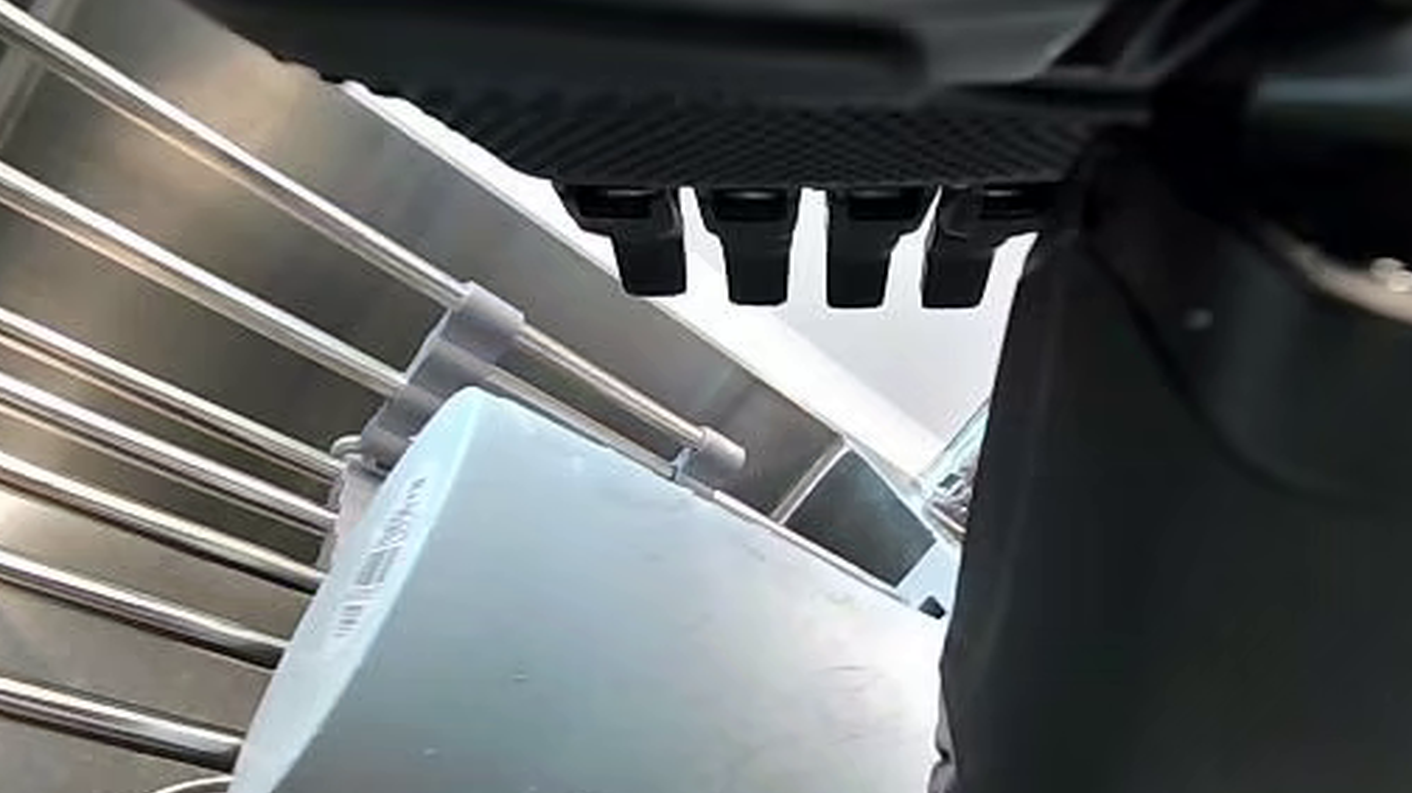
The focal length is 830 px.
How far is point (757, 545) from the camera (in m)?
0.141
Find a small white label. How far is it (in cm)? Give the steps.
Pixel: (388, 542)
Opposite edges: (340, 643), (420, 473)
Size in pixels = sqrt((420 - 340)^2 + (643 - 473)^2) = 188 px
Real size: about 2.7 cm
Distance = focal length * real size / size in pixels = 830 * 2.7 / 188 = 11.9 cm
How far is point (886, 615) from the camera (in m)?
0.150
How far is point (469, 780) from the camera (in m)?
0.115
